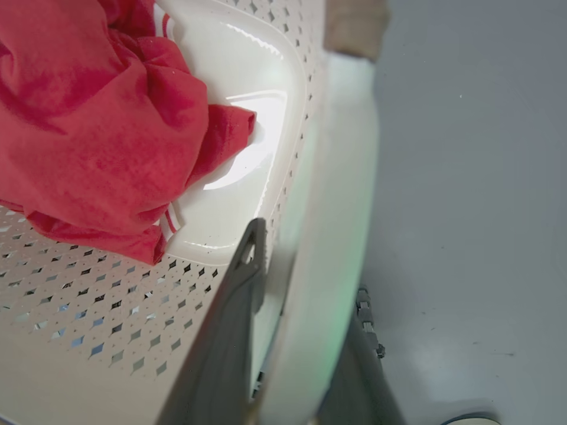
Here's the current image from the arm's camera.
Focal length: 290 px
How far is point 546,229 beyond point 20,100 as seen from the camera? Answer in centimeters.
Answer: About 30.0 cm
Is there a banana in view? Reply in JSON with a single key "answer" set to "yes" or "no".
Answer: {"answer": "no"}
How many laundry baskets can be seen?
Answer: There is one laundry basket.
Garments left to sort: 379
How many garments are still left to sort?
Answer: There are 379 garments left to sort.
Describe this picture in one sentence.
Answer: A crumpled red garment with white stripes lies in a white plastic basket with diamond-shaped holes, beside a plain grey surface, with blurry gripper parts in the foreground.
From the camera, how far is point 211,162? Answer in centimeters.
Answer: About 22.7 cm
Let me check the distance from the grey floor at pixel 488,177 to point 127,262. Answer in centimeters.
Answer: About 49.1 cm
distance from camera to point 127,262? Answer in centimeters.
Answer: About 24.7 cm
